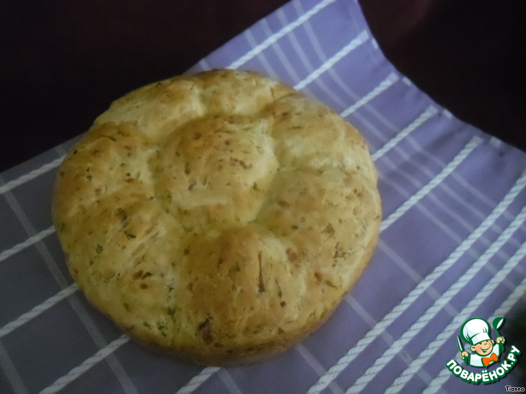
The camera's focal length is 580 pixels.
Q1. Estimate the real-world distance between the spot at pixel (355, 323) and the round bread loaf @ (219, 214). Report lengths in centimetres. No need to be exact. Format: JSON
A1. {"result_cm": 16}

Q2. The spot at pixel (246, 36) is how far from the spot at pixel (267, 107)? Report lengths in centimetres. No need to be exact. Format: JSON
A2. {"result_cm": 18}

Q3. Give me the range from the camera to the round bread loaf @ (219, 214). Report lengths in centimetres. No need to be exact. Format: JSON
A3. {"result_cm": 42}

